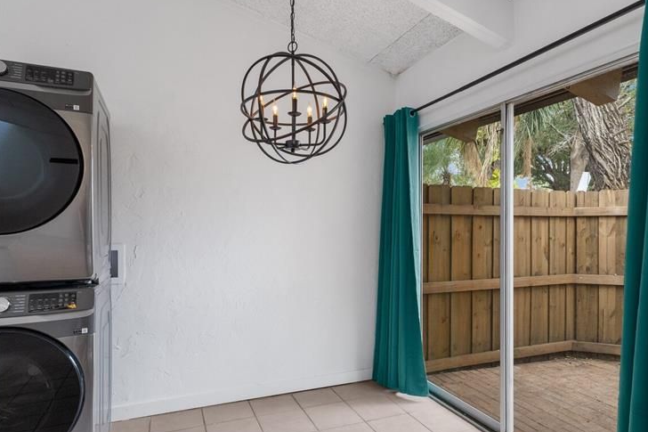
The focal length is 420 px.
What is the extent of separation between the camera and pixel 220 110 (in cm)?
293

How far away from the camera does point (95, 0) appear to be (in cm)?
264

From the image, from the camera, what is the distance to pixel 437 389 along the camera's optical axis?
10.2 feet

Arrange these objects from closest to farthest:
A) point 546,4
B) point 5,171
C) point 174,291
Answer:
point 5,171 < point 546,4 < point 174,291

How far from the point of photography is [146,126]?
2.74 metres

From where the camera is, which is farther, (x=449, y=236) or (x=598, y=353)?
(x=449, y=236)

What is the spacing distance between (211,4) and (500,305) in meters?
2.73

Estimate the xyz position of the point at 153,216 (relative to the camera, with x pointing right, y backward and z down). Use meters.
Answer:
(-1.12, -2.77, 0.00)

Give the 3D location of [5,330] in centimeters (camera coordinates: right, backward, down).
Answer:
(-127, -167, 46)

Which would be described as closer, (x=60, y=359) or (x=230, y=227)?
(x=60, y=359)

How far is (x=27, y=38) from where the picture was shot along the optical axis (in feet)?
8.13

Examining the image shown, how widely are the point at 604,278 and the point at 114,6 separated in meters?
3.18

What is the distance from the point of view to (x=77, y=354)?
178 cm

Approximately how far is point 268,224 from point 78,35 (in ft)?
5.50

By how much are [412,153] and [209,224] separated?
1532 mm

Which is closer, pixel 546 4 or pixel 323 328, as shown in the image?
pixel 546 4

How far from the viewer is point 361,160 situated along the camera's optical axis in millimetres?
3363

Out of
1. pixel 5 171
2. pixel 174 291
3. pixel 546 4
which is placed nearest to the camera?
pixel 5 171

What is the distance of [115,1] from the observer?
8.81ft

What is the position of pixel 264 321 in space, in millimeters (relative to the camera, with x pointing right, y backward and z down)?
(-432, -3067, 774)

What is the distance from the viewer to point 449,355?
10.2 feet

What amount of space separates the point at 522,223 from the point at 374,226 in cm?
122

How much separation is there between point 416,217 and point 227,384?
1799 mm
